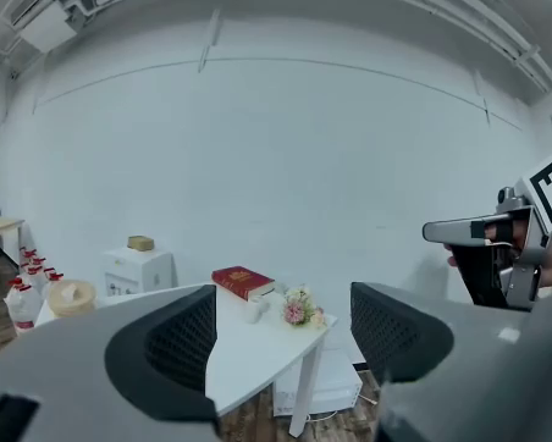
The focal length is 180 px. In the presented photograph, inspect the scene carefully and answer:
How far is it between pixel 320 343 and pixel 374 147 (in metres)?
1.108

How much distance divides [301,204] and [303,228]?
14.5 cm

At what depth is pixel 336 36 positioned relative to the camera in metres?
0.953

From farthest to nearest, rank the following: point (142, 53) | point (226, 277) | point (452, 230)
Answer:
point (142, 53) → point (226, 277) → point (452, 230)

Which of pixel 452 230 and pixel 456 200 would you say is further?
pixel 456 200

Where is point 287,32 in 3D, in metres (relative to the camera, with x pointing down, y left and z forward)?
(-1.425, -0.068, 0.970)

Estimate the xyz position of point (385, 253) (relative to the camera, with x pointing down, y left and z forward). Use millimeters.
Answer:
(225, -693, 1080)

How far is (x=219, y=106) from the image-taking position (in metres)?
1.042

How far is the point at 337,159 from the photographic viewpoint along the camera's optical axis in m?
1.040

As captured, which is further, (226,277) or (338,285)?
(338,285)

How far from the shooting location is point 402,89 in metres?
0.969

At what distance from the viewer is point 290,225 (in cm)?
108.7

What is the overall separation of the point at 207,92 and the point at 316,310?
4.580 ft

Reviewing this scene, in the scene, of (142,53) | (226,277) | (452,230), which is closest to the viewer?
(452,230)

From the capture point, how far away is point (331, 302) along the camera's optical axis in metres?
1.121

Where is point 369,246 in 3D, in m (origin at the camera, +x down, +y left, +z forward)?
(0.169, -0.578, 1.080)

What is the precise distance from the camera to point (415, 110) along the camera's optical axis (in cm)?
97.9

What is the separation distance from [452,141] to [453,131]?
0.313 ft

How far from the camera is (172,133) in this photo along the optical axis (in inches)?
42.14

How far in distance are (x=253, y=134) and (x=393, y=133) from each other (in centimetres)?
93.8

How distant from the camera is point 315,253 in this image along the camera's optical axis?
1.095m

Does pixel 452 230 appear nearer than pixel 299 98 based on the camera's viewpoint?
Yes

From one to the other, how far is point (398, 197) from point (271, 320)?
3.374ft
